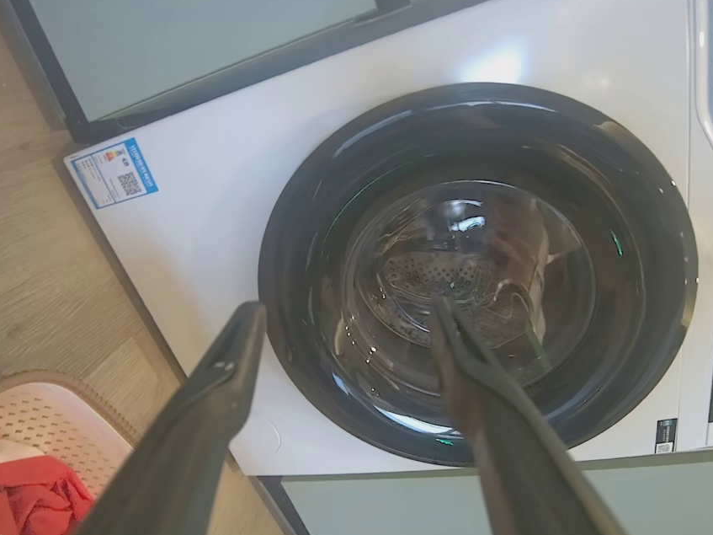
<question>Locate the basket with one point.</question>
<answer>61,414</answer>
